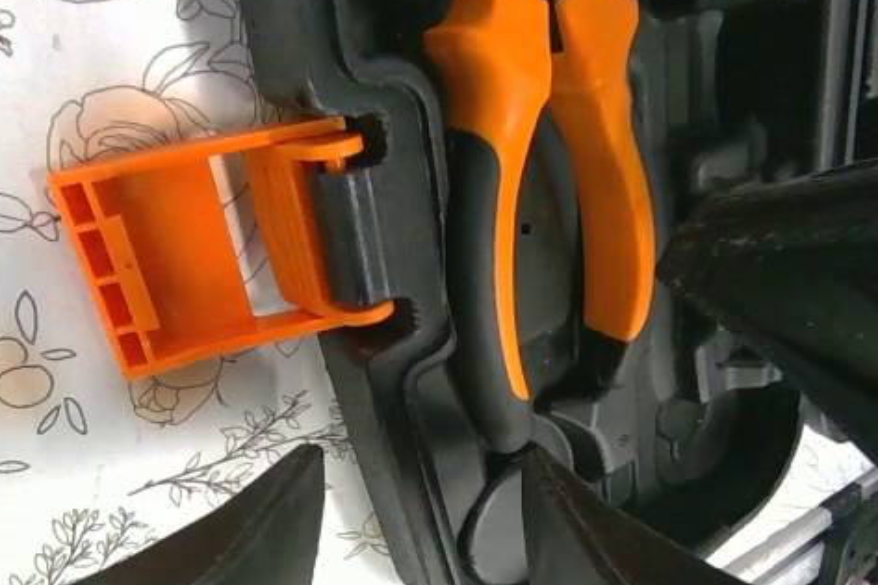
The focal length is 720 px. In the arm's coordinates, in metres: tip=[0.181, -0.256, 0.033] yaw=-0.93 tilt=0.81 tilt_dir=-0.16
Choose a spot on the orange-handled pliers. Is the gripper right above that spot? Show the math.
Orange-handled pliers: pixel (496, 58)
Where the gripper would land: (418, 460)
Error right in the image ~ 0.008 m
Error up in the image ~ 0.076 m
Image right, in the arm's axes = (cos(yaw), sin(yaw)) = (cos(-0.93), sin(-0.93)) = (0.598, -0.802)
Image up, in the arm's axes = (-sin(yaw), cos(yaw)) = (0.802, 0.598)
Move = error right * image right + error up * image up = 0.008 * (0.598, -0.802) + 0.076 * (0.802, 0.598) = (0.066, 0.039) m
New position = tip + move = (0.181, -0.256) + (0.066, 0.039) = (0.247, -0.217) m
Distance to move = sqrt(0.066**2 + 0.039**2) = 0.077 m
Lined up (within 0.02 m)? 0.077 >= 0.02, so no
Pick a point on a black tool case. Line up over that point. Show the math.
Black tool case: pixel (806, 43)
Where the gripper would land: (418, 460)
Error right in the image ~ 0.114 m
Error up in the image ~ 0.085 m
Image right, in the arm's axes = (cos(yaw), sin(yaw)) = (cos(-0.93), sin(-0.93)) = (0.598, -0.802)
Image up, in the arm's axes = (-sin(yaw), cos(yaw)) = (0.802, 0.598)
Move = error right * image right + error up * image up = 0.114 * (0.598, -0.802) + 0.085 * (0.802, 0.598) = (0.136, -0.041) m
New position = tip + move = (0.181, -0.256) + (0.136, -0.041) = (0.317, -0.297) m
Distance to move = sqrt(0.136**2 + (-0.041)**2) = 0.142 m
Lined up before the move (within 0.02 m)? 0.142 >= 0.02, so no
